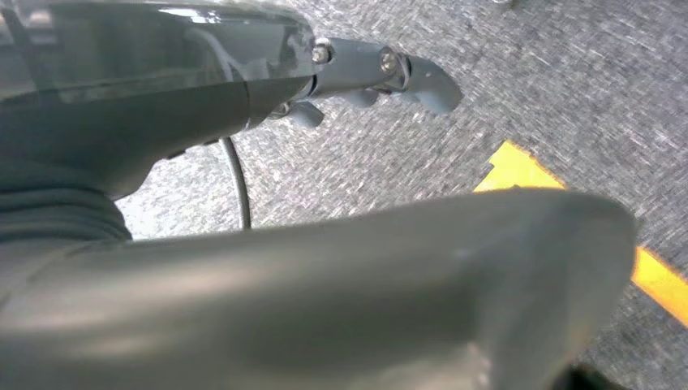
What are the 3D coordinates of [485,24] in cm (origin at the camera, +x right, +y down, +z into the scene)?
(24.8, -29.4, 61.1)

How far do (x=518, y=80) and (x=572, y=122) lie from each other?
0.360 ft

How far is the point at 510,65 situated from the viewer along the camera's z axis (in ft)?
1.933

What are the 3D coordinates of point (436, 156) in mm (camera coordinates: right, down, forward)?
(164, -64, 622)

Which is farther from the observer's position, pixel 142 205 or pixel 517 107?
pixel 142 205

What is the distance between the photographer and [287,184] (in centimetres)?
73.3

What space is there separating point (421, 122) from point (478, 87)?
11.2cm

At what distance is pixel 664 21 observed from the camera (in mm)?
515

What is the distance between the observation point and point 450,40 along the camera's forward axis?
0.631 m

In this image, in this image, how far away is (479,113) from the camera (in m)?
0.601

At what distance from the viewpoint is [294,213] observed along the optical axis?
0.720 metres

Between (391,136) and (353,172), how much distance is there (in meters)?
0.100

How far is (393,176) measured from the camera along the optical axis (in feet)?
2.126

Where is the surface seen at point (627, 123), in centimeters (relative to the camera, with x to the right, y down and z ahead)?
(42.4, -10.2, 51.9)

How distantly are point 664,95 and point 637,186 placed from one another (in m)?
0.138

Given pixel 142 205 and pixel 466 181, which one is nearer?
pixel 466 181

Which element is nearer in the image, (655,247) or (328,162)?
(655,247)

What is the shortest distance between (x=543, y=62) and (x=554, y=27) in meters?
0.061

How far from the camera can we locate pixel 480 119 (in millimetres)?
600

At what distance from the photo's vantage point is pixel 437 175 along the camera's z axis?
619 mm

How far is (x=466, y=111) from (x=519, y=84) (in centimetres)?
9.4
